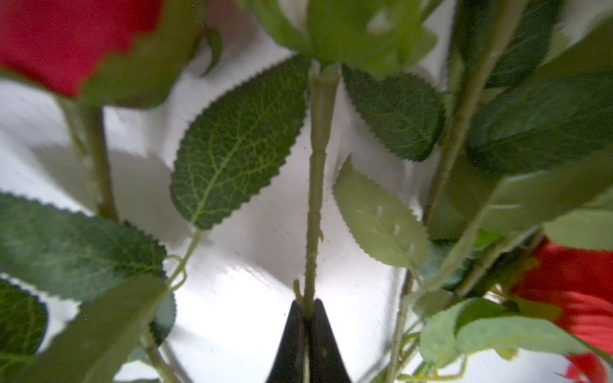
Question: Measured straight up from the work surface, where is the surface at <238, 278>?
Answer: It's 0 cm up.

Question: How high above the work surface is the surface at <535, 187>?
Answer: It's 3 cm up.

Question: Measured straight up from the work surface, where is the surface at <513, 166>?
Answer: It's 3 cm up.

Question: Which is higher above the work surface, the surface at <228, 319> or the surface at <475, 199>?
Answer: The surface at <475, 199> is higher.

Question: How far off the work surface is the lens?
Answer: The camera is at 8 cm.

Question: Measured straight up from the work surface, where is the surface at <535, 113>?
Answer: It's 3 cm up.

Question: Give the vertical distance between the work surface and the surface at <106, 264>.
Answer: Its height is 2 cm.

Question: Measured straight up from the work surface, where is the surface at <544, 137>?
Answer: It's 3 cm up.

